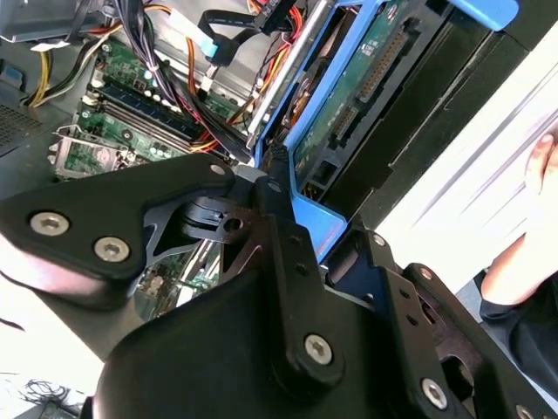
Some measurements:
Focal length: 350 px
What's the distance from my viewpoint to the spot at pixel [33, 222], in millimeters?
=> about 64 millimeters
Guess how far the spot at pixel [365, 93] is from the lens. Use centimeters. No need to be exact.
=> about 13 centimeters
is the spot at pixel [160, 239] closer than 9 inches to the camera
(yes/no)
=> yes
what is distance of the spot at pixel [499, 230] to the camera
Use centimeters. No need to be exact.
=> about 45 centimeters
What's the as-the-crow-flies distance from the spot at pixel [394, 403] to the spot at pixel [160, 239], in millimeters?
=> about 71 millimeters
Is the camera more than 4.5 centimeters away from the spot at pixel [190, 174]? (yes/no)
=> yes
